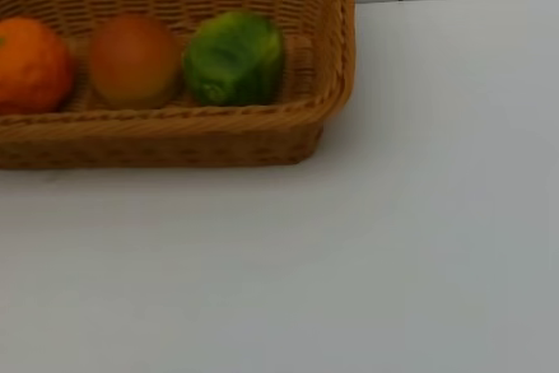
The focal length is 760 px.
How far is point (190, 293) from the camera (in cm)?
45.8
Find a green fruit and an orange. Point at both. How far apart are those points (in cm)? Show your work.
Green fruit: at (234, 55), depth ≈ 49.1 cm
Orange: at (15, 64), depth ≈ 51.0 cm
Difference in the image plane ≈ 14.6 cm
Depth difference = 51.0 - 49.1 = 1.9 cm
Straight-line distance = sqrt(difference in the image plane^2 + depth difference^2) = sqrt(14.6^2 + 1.9^2) = 14.7 cm
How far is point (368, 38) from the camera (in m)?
0.602
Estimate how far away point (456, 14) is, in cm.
61.3
